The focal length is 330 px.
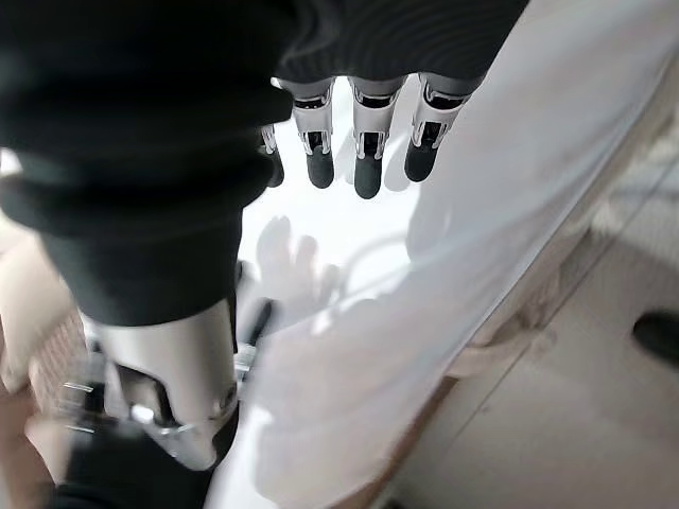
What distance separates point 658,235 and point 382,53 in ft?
2.196

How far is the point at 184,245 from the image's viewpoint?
0.061 meters

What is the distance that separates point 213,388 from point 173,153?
0.193 ft

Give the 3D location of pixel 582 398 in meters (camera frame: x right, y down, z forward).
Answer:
(0.463, 0.228, 0.598)

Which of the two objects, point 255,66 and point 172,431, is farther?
point 172,431

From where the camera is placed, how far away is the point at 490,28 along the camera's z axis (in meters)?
0.070

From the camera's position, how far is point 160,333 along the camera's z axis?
73 mm

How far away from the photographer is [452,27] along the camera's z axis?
0.068 meters

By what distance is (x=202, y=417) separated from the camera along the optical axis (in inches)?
3.41

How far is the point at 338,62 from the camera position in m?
0.076

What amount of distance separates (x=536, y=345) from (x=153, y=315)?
0.711 meters

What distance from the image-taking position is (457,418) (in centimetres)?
73.7

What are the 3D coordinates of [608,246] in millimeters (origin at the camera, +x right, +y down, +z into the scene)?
(467, -40, 550)

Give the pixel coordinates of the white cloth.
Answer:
(488, 203)

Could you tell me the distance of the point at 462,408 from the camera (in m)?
0.727

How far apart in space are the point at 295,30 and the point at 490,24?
0.136 feet

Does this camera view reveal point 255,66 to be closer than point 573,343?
Yes
